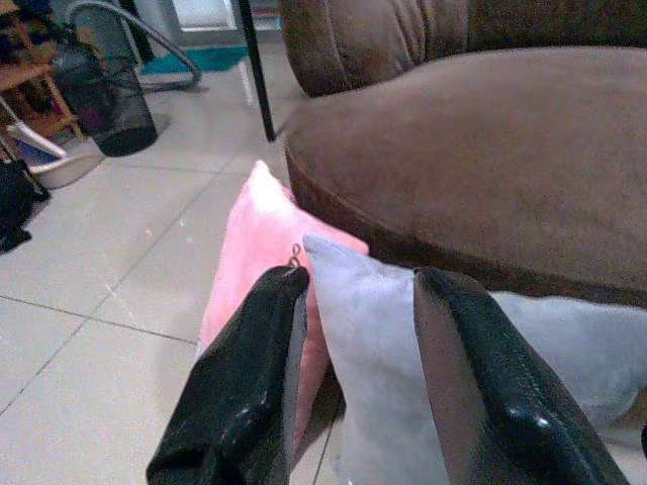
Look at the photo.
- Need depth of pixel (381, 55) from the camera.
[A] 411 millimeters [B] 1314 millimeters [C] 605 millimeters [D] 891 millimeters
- C
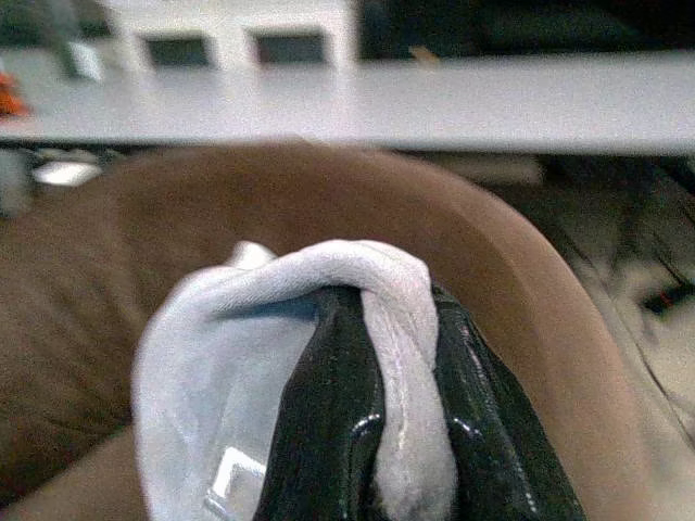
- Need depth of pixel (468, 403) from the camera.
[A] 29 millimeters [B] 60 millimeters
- B
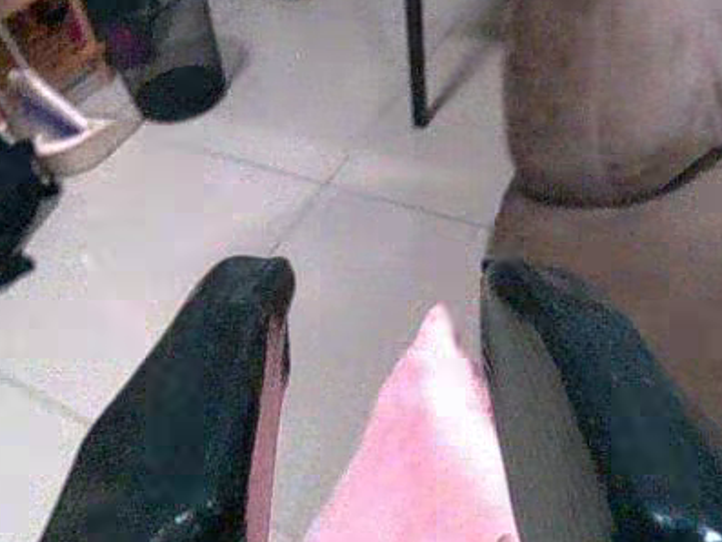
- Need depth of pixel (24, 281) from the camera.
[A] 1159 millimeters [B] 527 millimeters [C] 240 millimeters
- A
